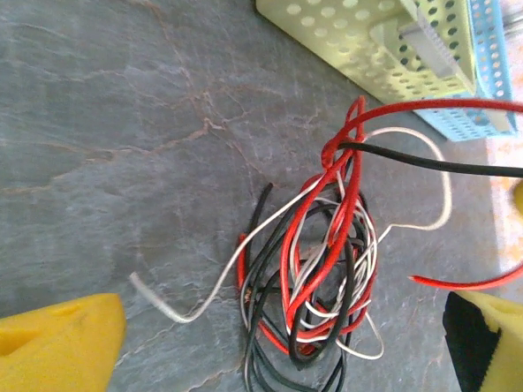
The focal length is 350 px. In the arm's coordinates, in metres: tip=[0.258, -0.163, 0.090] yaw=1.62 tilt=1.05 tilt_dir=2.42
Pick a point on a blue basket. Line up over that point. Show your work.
Blue basket: at (458, 124)
Spot straight below the gripper: (138, 292)
Gap right in the image ≈ 0.382 m
Gap up in the image ≈ 0.175 m
Image right, in the arm's axes = (cos(yaw), sin(yaw)) = (cos(1.62), sin(1.62)) = (-0.049, 0.999)
Image up, in the arm's axes = (-sin(yaw), cos(yaw)) = (-0.999, -0.049)
Move = gap right · image right + gap up · image up = 0.382 · (-0.049, 0.999) + 0.175 · (-0.999, -0.049) = (-0.194, 0.373) m
Target = tip + move = (0.258, -0.163) + (-0.194, 0.373) = (0.064, 0.210) m
Distance to move = √((-0.194)² + 0.373²) = 0.420 m
Lined up before moving (within 0.02 m)? 0.420 ≥ 0.02, so no
